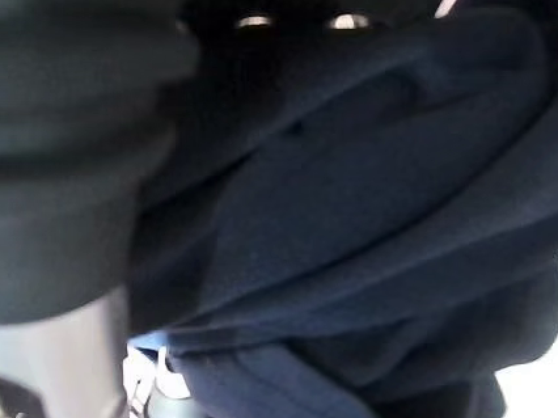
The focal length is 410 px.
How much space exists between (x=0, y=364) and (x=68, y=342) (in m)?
0.015

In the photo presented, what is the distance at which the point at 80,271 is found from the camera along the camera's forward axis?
7.0 centimetres

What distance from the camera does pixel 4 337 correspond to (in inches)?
2.87

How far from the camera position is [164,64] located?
2.35 inches

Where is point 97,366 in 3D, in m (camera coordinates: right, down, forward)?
(-0.040, 0.035, 0.085)

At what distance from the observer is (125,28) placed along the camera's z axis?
0.178ft

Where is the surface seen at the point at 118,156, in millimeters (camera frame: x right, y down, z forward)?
(-24, -8, 62)

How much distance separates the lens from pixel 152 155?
0.070m

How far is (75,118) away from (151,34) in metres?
0.015

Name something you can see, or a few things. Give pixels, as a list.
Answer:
- blue fabric [404, 240]

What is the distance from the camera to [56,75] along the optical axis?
50 millimetres

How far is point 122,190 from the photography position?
0.067m

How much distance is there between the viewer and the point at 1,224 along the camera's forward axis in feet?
0.189

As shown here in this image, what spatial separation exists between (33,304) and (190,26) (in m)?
0.063

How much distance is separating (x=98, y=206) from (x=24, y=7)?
0.094ft
